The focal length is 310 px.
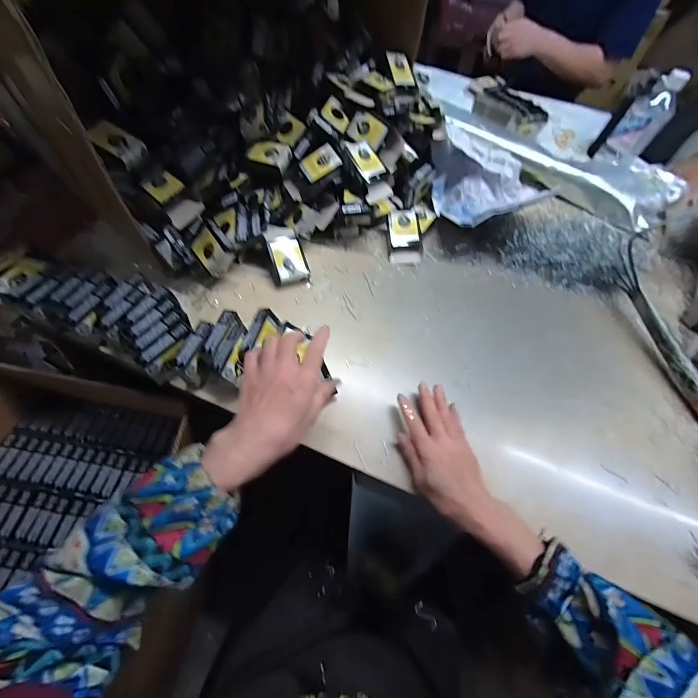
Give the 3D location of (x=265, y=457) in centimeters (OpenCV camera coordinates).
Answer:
(-7.5, 9.8, 27.8)

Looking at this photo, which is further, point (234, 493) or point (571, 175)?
point (571, 175)

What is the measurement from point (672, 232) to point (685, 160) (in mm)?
287

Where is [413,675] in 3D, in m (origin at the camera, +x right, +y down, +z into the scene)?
(0.089, 0.448, 0.426)

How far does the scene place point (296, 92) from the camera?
1.814 ft

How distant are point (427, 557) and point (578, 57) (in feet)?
4.180

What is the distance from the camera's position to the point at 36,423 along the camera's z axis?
0.531 meters

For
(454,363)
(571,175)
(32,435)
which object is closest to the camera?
(454,363)

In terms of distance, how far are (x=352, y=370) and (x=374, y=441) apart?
0.105 meters

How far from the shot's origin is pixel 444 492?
1.109ft

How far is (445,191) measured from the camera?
62.2cm

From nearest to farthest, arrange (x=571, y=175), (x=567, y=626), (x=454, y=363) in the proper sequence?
(x=567, y=626), (x=454, y=363), (x=571, y=175)

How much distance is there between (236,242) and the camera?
484 millimetres

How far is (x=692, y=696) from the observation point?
231 mm

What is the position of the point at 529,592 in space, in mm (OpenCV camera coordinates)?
(169, 229, 292)

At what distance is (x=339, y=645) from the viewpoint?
423mm

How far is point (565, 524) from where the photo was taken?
368mm

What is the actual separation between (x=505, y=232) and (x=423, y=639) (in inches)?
26.39

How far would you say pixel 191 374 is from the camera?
38.4 centimetres

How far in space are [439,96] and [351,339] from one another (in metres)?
0.932

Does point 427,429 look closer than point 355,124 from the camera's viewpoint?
Yes

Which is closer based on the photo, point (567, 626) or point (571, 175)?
point (567, 626)

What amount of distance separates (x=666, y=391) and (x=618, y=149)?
1.849ft
